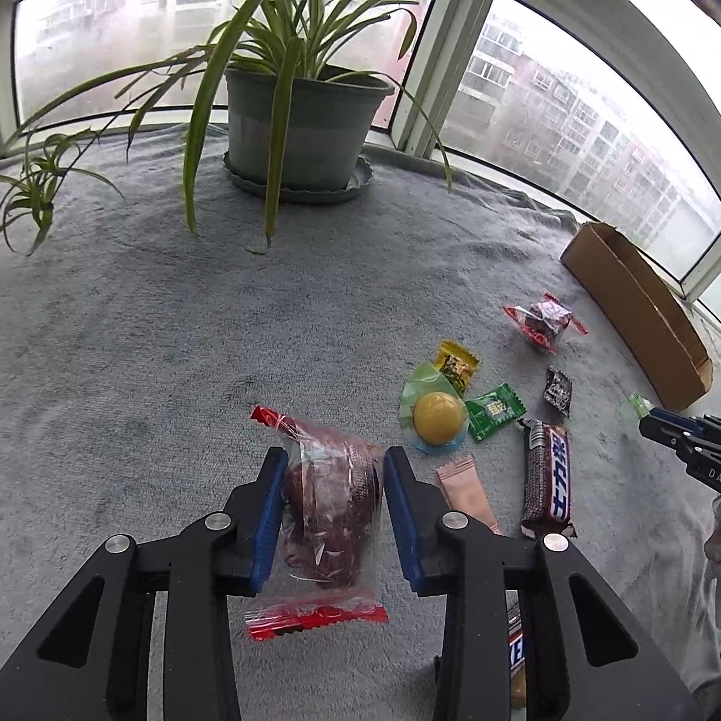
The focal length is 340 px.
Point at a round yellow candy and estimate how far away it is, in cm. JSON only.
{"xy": [440, 416], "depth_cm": 16.5}
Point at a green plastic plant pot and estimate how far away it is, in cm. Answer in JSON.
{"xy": [331, 116], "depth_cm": 20.3}
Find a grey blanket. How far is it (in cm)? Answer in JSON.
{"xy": [119, 356], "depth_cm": 16.1}
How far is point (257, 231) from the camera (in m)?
0.238
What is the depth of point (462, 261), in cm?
26.9
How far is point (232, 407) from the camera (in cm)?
16.1
